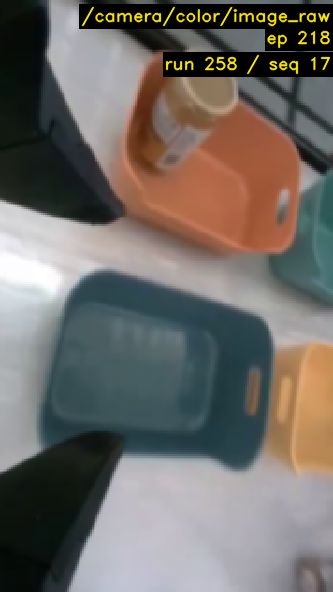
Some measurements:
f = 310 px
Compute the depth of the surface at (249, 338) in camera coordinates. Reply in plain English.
The photo places the surface at (249, 338) at a depth of 32 cm.

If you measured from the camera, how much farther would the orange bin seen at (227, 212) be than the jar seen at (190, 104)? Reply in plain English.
The depth of the orange bin seen at (227, 212) minus the depth of the jar seen at (190, 104) comes out to 14 cm.

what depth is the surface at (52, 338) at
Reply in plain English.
The distance from the camera to the surface at (52, 338) is 28 cm.

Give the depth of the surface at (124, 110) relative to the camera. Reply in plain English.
The distance from the camera to the surface at (124, 110) is 35 cm.

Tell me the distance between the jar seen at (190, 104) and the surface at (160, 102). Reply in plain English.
The jar seen at (190, 104) and the surface at (160, 102) are 4 cm apart.

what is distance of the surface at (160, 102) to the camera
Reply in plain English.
The surface at (160, 102) sits 27 cm from the camera.

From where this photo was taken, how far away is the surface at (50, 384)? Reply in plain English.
In camera coordinates, the surface at (50, 384) has a depth of 27 cm.

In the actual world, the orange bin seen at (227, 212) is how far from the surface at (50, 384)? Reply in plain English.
The estimated distance from the surface at (50, 384) to the orange bin seen at (227, 212) is 29 cm.

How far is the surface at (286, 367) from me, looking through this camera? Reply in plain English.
The surface at (286, 367) appears at a camera distance of 34 cm.

